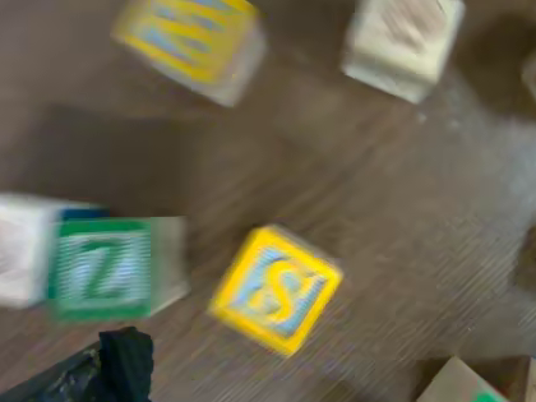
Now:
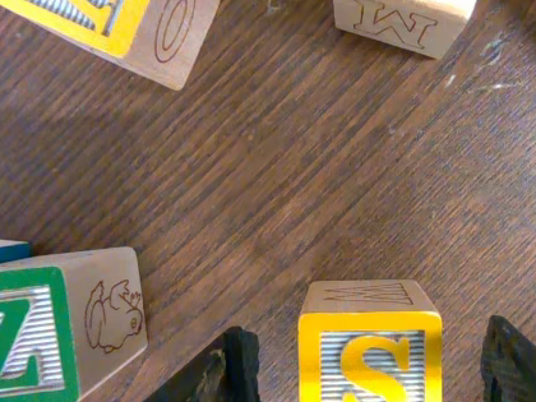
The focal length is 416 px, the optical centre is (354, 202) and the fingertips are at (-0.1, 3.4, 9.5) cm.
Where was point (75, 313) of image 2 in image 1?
[154, 255]
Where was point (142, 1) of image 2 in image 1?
[225, 50]
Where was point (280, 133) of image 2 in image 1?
[300, 144]
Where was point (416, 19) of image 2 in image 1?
[400, 77]
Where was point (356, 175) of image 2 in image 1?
[351, 179]
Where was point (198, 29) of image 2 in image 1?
[250, 68]
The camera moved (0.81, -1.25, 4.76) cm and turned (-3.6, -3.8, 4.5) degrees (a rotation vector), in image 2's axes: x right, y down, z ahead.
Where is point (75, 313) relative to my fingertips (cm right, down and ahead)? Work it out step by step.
Match in image 1: (154, 255)
Lens distortion: small
With the camera's turn undone = (154, 255) rotated by (3.6, 3.8, -4.5) degrees = (192, 241)
Disparity in x = 192 - 75 = 117 px
Pixels from centre = 192 - 354 = -162 px
Depth = (focal length × move right - pixels from centre × move ahead) / disparity = (416 × 0.81 - (-162) × 4.76) / 117 = (336.96 - (-771.12)) / 117 = 1108.08 / 117 = 9.5 cm
Right of the camera ≈ -6.5 cm
Down from the camera ≈ 2.6 cm
Offset = (right, down, depth) - fingertips = (-6.5, 2.6, 9.5) - (-0.1, 3.4, 9.5) = (-6.4, -0.8, 0.0) cm
Would the fingertips close on that exact spot? no
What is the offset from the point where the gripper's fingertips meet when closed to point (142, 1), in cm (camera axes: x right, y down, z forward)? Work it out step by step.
Match in image 1: (225, 50)
Lens distortion: small
With the camera's turn undone = (225, 50) rotated by (3.6, 3.8, -4.5) degrees = (239, 33)
Disparity in x = 239 - 142 = 97 px
Pixels from centre = 239 - 354 = -115 px
Depth = (focal length × move right - pixels from centre × move ahead) / disparity = (416 × 0.81 - (-115) × 4.76) / 97 = (336.96 - (-547.4)) / 97 = 884.36 / 97 = 9.1 cm
Right of the camera = (x - centre x) × depth / focal length = (142 - 354) × 9.1 / 416 = -4.6 cm
Down from the camera = (y - centre y) × depth / focal length = (1 - 202) × 9.1 / 416 = -4.4 cm
Offset = (right, down, depth) - fingertips = (-4.6, -4.4, 9.1) - (-0.1, 3.4, 9.5) = (-4.5, -7.8, -0.4) cm
Would the fingertips close on that exact spot? no
